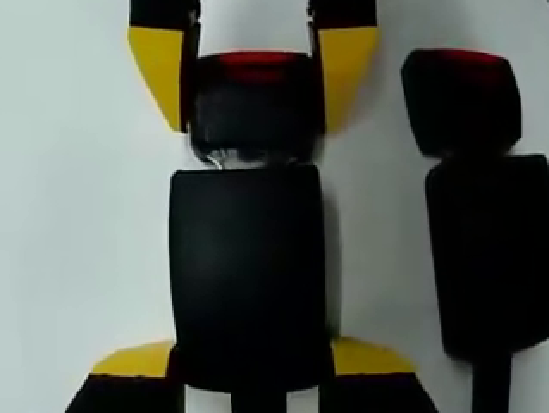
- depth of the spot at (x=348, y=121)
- 6.2 inches.
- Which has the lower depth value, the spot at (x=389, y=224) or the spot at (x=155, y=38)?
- The spot at (x=155, y=38), by the look of it.
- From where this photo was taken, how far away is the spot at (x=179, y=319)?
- The depth is 4.1 inches.
